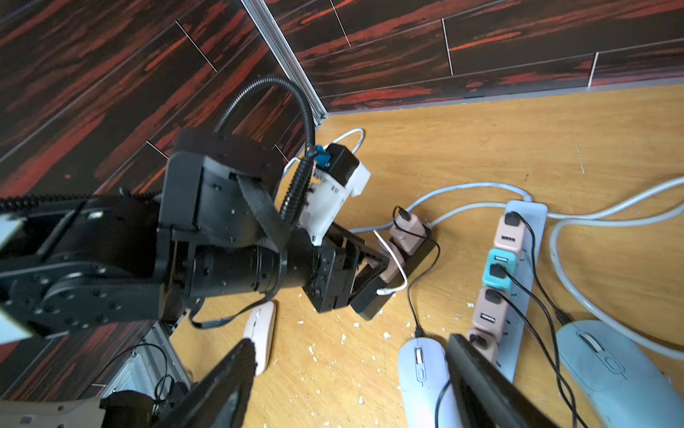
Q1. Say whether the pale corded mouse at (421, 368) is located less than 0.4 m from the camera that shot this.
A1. Yep.

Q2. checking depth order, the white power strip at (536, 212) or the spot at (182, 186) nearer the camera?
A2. The spot at (182, 186).

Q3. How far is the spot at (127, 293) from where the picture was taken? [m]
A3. Around 0.146 m.

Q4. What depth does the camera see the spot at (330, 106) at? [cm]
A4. Around 79.8 cm.

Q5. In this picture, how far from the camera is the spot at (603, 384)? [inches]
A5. Around 8.0 in.

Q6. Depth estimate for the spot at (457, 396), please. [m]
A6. Around 0.088 m.

